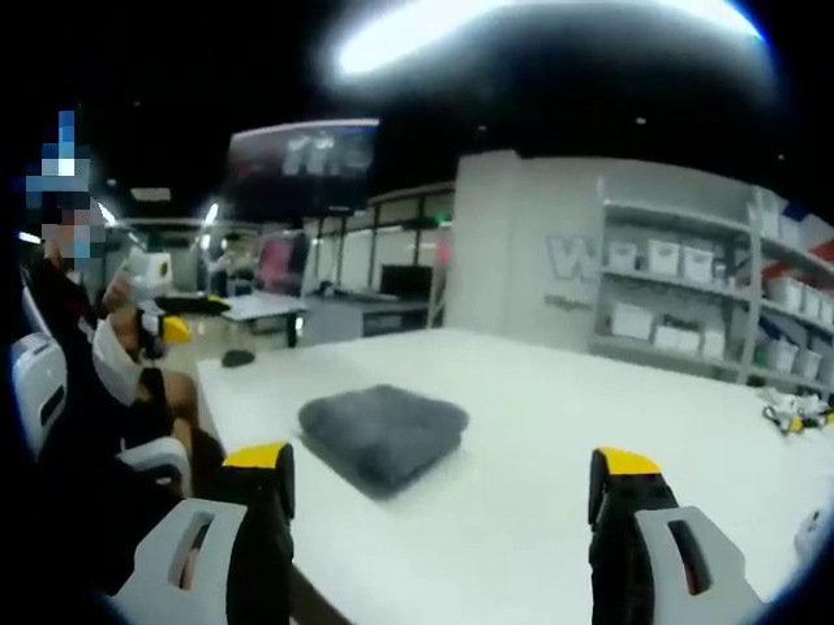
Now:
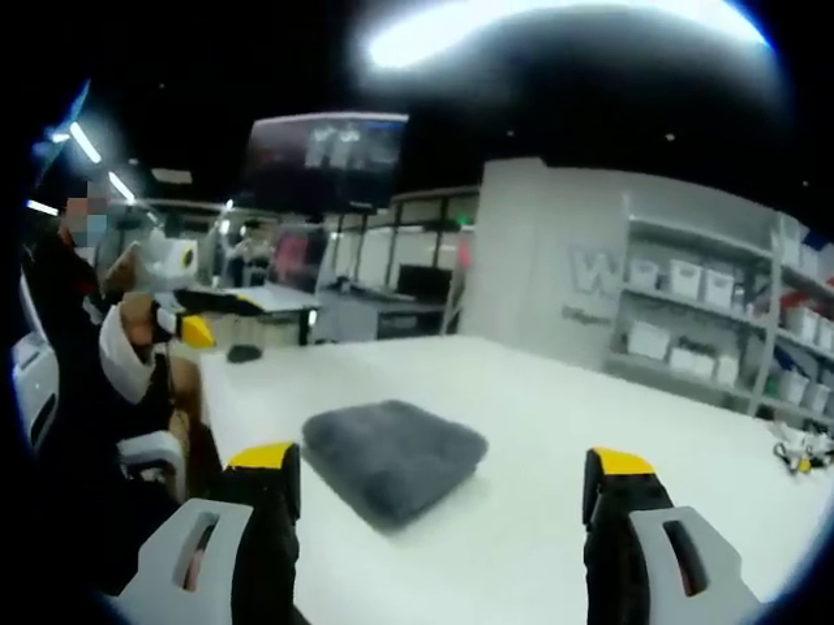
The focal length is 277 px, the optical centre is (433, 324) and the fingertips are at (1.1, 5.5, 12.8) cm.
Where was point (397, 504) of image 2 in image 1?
[387, 473]
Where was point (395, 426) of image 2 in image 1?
[383, 406]
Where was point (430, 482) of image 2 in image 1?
[418, 452]
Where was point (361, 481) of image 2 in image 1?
[353, 454]
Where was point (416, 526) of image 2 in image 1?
[406, 493]
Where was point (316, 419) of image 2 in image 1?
[309, 406]
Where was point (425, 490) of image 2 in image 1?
[413, 459]
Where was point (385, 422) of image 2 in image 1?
[373, 403]
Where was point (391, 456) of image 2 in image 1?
[380, 431]
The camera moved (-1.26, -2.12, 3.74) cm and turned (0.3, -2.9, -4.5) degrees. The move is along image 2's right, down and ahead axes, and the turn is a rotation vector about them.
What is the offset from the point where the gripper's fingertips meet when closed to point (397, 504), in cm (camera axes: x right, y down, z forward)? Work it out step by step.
In image 1: (387, 473)
Lens distortion: too large to triangulate
Depth: about 22.8 cm
Right of the camera: about -3.6 cm
Down from the camera: about 17.7 cm
Offset = (right, down, depth) - fingertips = (-3.6, 17.7, 22.8) - (1.1, 5.5, 12.8) = (-4.7, 12.2, 10.0) cm
Is that point where the fingertips would close? no
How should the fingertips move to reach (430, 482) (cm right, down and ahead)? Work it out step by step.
In image 1: (418, 452)
Lens distortion: too large to triangulate
Depth: about 26.2 cm
Right of the camera: about -0.3 cm
Down from the camera: about 16.9 cm
Offset = (right, down, depth) - fingertips = (-0.3, 16.9, 26.2) - (1.1, 5.5, 12.8) = (-1.4, 11.4, 13.4) cm
Is that point where the fingertips would close? no
